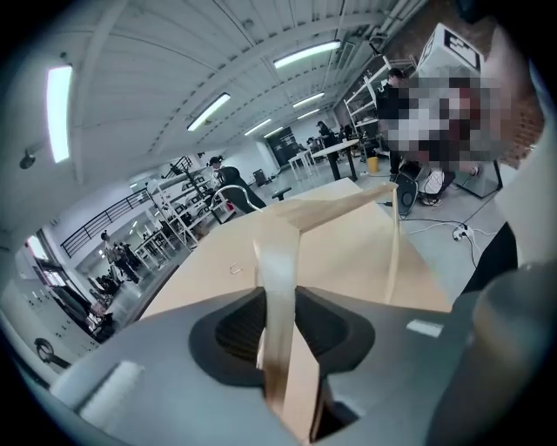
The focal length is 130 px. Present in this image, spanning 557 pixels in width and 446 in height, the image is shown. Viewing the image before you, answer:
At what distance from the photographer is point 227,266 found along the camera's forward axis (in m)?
0.438

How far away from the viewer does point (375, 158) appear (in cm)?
202.5

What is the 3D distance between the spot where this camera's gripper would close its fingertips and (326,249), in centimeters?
22.1

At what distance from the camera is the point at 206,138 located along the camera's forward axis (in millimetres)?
3732

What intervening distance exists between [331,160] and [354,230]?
2384 millimetres

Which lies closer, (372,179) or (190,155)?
(372,179)

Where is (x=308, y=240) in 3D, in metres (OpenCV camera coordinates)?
(0.088, 0.055, 0.361)

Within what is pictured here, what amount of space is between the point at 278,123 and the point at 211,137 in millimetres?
2718

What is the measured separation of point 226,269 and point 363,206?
0.495m

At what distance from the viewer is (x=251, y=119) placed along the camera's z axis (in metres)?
4.127

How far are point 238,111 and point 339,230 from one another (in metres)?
4.513

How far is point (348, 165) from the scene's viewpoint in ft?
11.031

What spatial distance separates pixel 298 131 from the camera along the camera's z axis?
4.764 meters

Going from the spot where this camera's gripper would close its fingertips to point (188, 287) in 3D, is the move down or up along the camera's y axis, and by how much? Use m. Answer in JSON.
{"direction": "down", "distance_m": 0.206}

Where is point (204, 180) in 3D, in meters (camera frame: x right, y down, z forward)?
(-2.164, -1.206, 3.513)

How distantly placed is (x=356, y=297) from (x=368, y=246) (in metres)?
0.118

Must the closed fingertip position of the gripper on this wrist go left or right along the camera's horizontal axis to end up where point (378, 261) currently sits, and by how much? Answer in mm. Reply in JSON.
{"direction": "right", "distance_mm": 184}

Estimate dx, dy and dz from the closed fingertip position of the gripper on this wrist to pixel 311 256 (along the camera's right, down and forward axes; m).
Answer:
(0.074, 0.032, 0.197)

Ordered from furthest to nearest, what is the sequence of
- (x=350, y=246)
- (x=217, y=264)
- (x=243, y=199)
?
(x=243, y=199)
(x=217, y=264)
(x=350, y=246)

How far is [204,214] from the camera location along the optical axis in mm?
3226

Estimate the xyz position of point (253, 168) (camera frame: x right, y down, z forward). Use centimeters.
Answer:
(-92.4, -208.3, 492.3)

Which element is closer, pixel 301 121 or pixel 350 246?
pixel 350 246

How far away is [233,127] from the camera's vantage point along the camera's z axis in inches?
161.06

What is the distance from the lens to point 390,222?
0.265m

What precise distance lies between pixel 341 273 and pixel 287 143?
571.2 centimetres

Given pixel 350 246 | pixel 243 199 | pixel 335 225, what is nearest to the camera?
pixel 350 246
